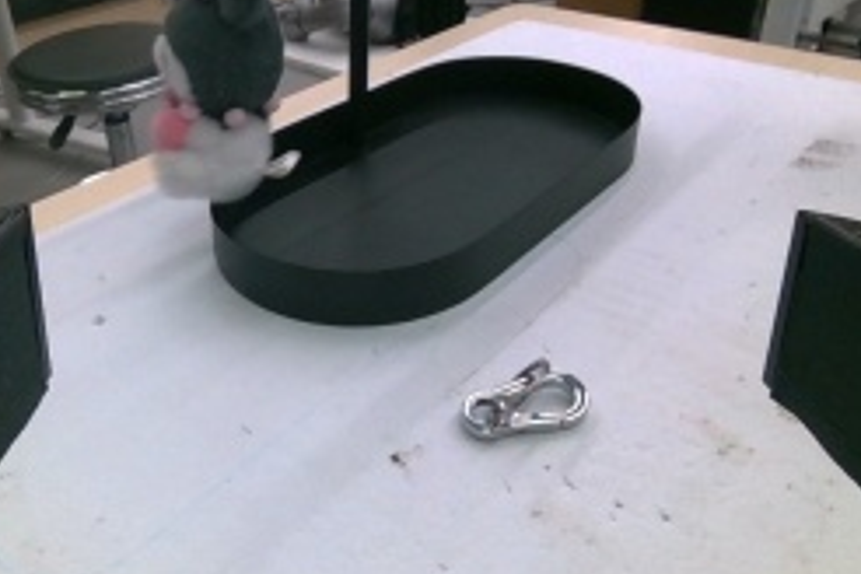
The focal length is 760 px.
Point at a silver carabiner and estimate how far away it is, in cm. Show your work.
Position in the image: (526, 400)
Edges: (465, 407), (586, 389)
Apparent size = sqrt((586 - 465)^2 + (407 - 389)^2) = 122 px
Actual size ≈ 4.6 cm
Distance = focal length * actual size / apparent size = 760 * 4.6 / 122 = 28.7 cm
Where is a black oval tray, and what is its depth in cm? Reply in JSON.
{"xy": [428, 187], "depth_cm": 44.0}
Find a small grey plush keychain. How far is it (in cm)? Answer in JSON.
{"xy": [218, 68], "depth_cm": 34.3}
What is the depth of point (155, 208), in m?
0.44
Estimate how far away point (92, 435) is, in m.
0.28
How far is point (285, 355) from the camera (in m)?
0.32
